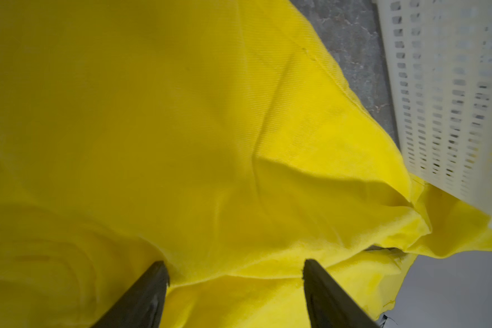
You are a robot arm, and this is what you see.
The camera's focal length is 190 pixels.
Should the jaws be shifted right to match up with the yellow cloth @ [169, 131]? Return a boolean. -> False
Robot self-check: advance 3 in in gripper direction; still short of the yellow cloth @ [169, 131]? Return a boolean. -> False
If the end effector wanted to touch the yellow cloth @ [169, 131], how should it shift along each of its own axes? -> In the gripper's own frame, the offset from the fingertips to the yellow cloth @ [169, 131] is 3.1 cm left, 5.9 cm up and 3.1 cm forward.
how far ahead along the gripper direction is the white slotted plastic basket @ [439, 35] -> 10.0 cm forward.
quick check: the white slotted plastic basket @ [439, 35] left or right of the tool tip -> The answer is right.
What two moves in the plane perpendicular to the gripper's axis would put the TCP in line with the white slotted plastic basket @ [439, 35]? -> The gripper should go 15.4 cm right and 10.5 cm up.
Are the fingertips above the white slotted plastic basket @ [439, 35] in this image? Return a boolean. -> False.
